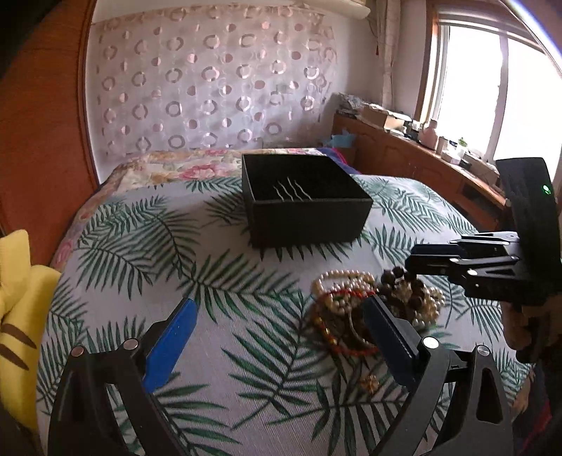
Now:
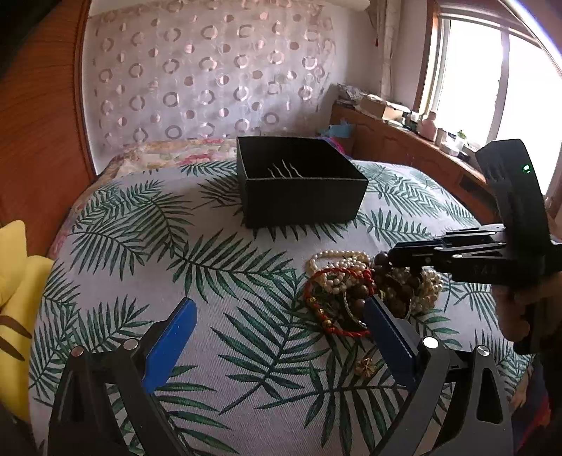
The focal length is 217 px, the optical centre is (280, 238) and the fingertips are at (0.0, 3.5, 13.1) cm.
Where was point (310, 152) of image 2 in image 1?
[316, 172]
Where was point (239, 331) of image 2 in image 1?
[248, 351]
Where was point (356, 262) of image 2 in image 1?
[361, 283]
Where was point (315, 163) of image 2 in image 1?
[320, 183]
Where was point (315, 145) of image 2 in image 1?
[320, 163]
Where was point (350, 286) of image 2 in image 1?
[355, 306]
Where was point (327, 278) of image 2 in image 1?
[333, 299]
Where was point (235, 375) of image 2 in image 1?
[246, 393]
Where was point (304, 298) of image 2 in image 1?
[311, 318]
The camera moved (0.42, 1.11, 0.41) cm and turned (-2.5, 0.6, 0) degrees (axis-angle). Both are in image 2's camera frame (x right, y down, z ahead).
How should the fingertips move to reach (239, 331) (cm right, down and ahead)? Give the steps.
In image 1: (248, 351)
Lens distortion: too large to triangulate
Depth by eye ≈ 13.9 cm
Right of the camera ≈ -2.9 cm
Down from the camera ≈ 6.4 cm
From the fingertips = (right, down, depth) - fingertips = (-2.9, 6.4, 13.9) - (0.0, 3.5, 13.1) = (-2.9, 2.9, 0.8) cm
Between the fingers? no
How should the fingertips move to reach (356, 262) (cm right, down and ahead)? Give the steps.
In image 1: (361, 283)
Lens distortion: too large to triangulate
Depth by eye ≈ 17.8 cm
Right of the camera ≈ 6.5 cm
Down from the camera ≈ 2.0 cm
From the fingertips = (right, down, depth) - fingertips = (6.5, 2.0, 17.8) - (0.0, 3.5, 13.1) = (6.5, -1.5, 4.7) cm
Between the fingers? no
